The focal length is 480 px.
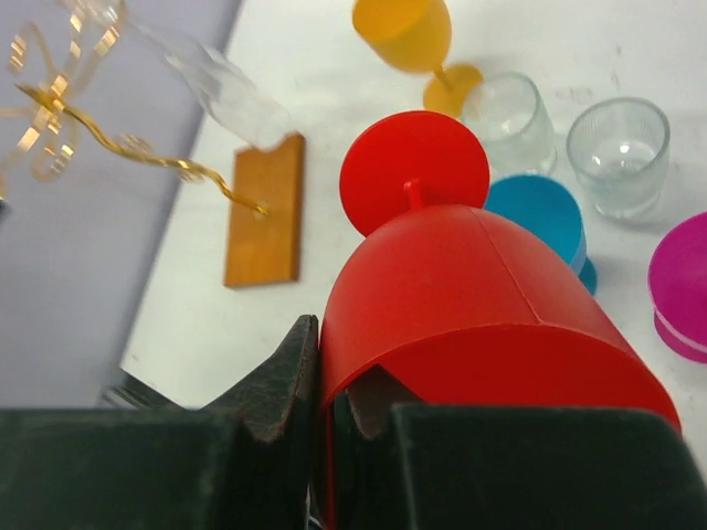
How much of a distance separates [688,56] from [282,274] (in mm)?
486

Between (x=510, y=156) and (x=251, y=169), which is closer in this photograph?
(x=510, y=156)

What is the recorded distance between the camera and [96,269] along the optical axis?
73.6 cm

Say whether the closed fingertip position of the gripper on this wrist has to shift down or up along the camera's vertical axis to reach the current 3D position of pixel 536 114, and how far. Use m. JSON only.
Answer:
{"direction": "up", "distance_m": 0.142}

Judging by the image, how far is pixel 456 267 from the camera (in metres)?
0.11

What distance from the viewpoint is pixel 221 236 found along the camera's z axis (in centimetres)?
73.1

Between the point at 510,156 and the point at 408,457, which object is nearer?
the point at 408,457

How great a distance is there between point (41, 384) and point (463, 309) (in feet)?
2.64

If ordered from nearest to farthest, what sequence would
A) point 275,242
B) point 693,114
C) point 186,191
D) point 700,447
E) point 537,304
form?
point 537,304 < point 700,447 < point 693,114 < point 275,242 < point 186,191

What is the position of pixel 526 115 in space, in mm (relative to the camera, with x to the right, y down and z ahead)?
(150, -131, 423)

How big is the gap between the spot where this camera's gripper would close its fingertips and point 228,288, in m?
0.58

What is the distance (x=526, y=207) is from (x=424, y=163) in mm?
144

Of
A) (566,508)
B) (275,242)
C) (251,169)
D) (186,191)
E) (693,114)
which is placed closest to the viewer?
(566,508)

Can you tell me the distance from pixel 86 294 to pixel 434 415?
0.82 meters

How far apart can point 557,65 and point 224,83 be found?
352 millimetres

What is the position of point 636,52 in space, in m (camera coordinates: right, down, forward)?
(0.280, -0.210, 0.482)

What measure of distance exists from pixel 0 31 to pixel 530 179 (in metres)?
0.65

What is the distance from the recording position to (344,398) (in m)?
0.09

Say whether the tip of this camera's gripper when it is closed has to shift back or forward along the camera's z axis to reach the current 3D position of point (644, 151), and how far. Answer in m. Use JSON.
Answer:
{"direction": "forward", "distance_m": 0.262}

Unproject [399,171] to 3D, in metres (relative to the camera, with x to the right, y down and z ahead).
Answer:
(0.022, -0.045, 0.235)

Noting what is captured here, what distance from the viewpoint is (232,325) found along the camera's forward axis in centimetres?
67.6

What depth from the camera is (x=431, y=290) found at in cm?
10.3

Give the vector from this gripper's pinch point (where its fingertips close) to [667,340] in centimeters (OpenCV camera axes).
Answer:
(27.3, 4.5, 26.1)

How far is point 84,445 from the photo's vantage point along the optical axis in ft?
0.10

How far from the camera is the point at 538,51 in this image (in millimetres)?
535

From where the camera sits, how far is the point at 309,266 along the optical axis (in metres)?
0.63

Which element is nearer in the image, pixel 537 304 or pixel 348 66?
pixel 537 304
